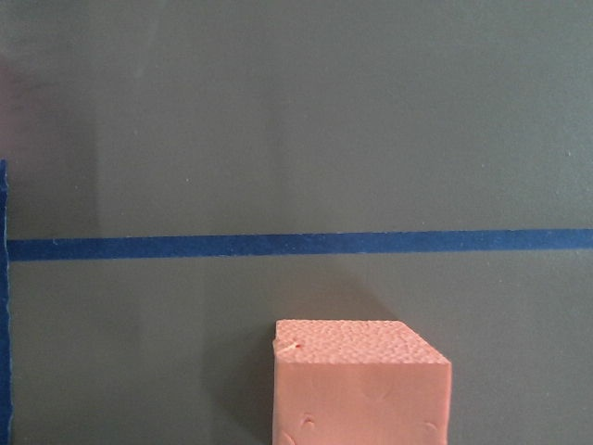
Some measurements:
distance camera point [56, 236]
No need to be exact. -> 20 centimeters.
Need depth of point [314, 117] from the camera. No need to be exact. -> 20 centimeters.
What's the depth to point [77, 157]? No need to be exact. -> 20 centimeters.
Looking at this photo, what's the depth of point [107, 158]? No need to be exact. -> 20 centimeters.
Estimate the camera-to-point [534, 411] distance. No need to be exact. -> 21 centimeters.
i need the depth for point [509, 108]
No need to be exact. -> 20 centimeters.
